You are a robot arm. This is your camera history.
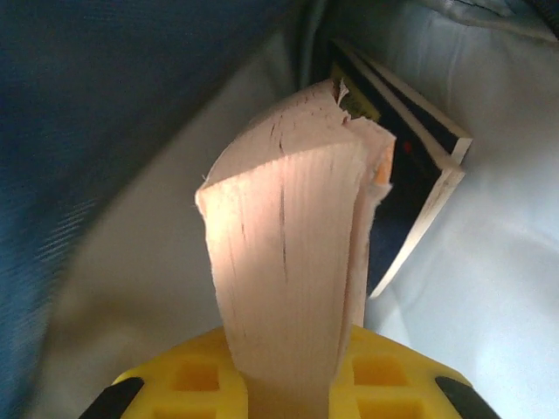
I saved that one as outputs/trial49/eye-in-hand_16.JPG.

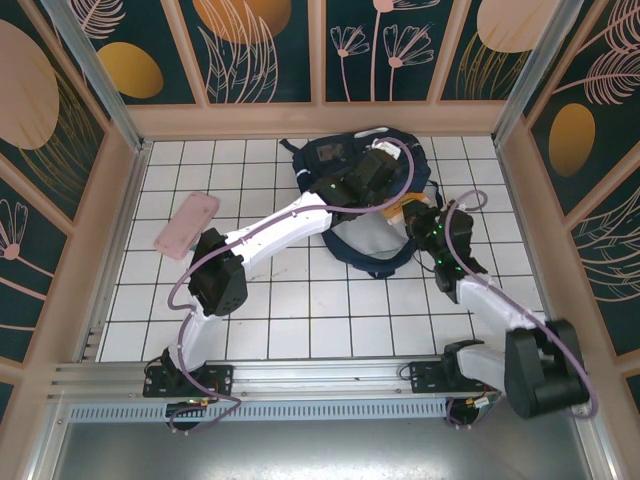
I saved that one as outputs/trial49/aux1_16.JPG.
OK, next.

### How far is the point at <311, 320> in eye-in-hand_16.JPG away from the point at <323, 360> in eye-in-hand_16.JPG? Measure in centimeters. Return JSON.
{"estimate_cm": 0.8}

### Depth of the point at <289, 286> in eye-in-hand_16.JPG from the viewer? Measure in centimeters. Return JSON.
{"estimate_cm": 6.0}

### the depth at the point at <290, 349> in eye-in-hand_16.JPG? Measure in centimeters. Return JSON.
{"estimate_cm": 6.3}

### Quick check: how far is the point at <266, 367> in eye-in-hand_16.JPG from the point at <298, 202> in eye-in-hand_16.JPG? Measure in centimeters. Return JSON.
{"estimate_cm": 3.2}

